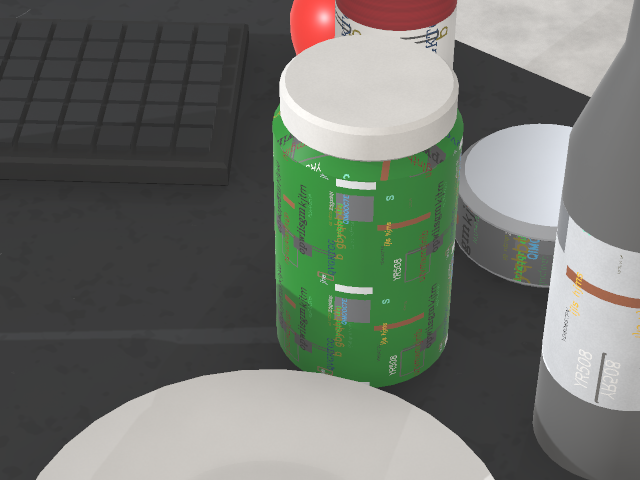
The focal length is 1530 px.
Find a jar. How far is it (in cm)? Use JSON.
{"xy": [365, 207], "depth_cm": 56.0}
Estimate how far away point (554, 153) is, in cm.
69.5
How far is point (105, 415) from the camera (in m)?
0.595
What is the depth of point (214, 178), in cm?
72.8
